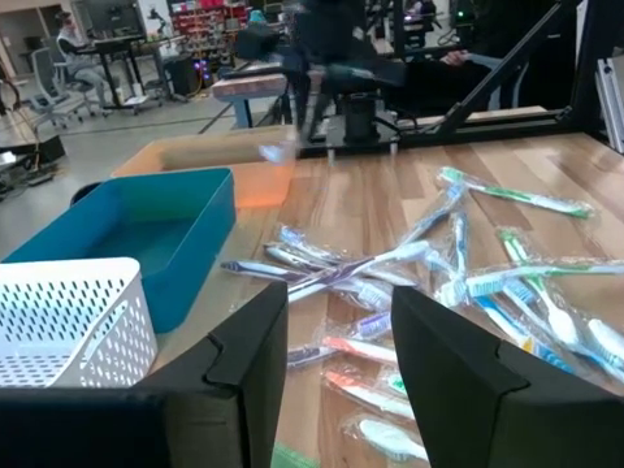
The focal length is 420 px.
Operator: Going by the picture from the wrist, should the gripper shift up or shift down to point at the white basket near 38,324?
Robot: Down.
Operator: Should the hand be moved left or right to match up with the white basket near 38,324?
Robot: Left.
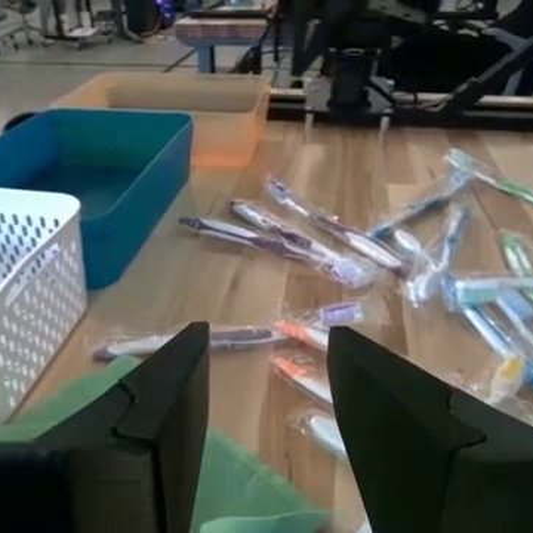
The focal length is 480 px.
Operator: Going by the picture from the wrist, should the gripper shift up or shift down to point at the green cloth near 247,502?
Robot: Down.
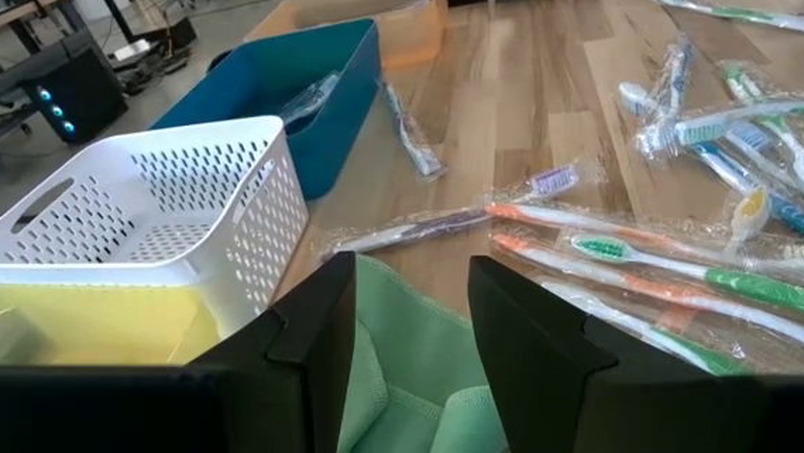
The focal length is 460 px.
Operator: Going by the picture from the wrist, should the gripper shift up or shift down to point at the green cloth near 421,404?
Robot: Down.
